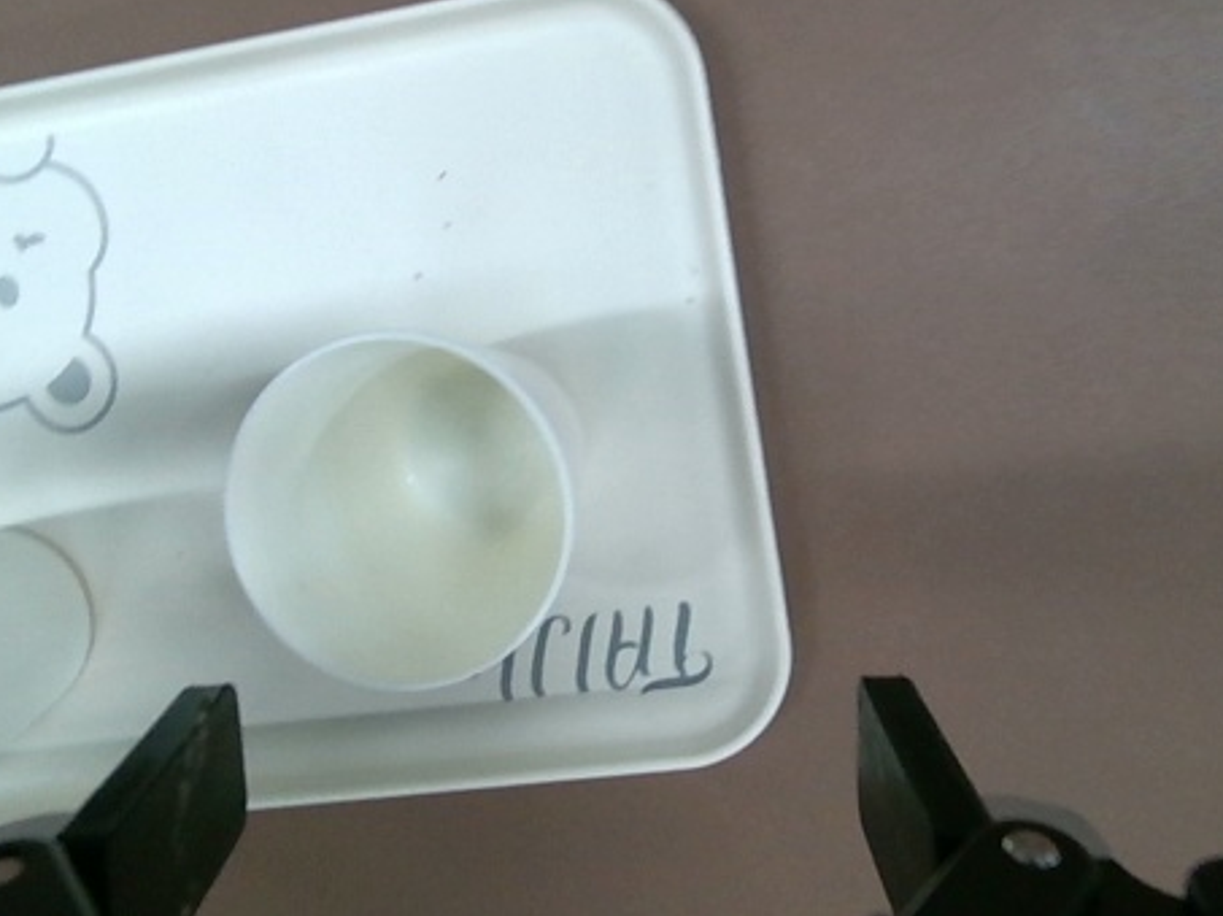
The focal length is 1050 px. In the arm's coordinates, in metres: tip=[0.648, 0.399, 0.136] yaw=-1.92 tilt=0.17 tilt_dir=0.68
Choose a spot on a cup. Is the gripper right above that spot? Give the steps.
Cup: at (400, 514)
Going straight down, the gripper lands at: (645, 513)
Offset right in the image ~ -0.068 m
Offset up in the image ~ 0.001 m
Image right, in the arm's axes = (cos(yaw), sin(yaw)) = (cos(-1.92), sin(-1.92)) = (-0.342, -0.940)
Image up, in the arm's axes = (-sin(yaw), cos(yaw)) = (0.940, -0.342)
Move = offset right * image right + offset up * image up = -0.068 * (-0.342, -0.940) + 0.001 * (0.940, -0.342) = (0.024, 0.064) m
Goal = tip + move = (0.648, 0.399) + (0.024, 0.064) = (0.672, 0.463) m
Distance to move = sqrt(0.024**2 + 0.064**2) = 0.068 m
Lined up (within 0.02 m)? 0.068 >= 0.02, so no
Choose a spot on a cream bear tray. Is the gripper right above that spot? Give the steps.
Cream bear tray: at (28, 298)
Going straight down, the gripper lands at: (645, 513)
Offset right in the image ~ -0.190 m
Offset up in the image ~ 0.063 m
Image right, in the arm's axes = (cos(yaw), sin(yaw)) = (cos(-1.92), sin(-1.92)) = (-0.342, -0.940)
Image up, in the arm's axes = (-sin(yaw), cos(yaw)) = (0.940, -0.342)
Move = offset right * image right + offset up * image up = -0.190 * (-0.342, -0.940) + 0.063 * (0.940, -0.342) = (0.124, 0.157) m
Goal = tip + move = (0.648, 0.399) + (0.124, 0.157) = (0.772, 0.556) m
Distance to move = sqrt(0.124**2 + 0.157**2) = 0.200 m
Lined up (within 0.02 m)? 0.200 >= 0.02, so no
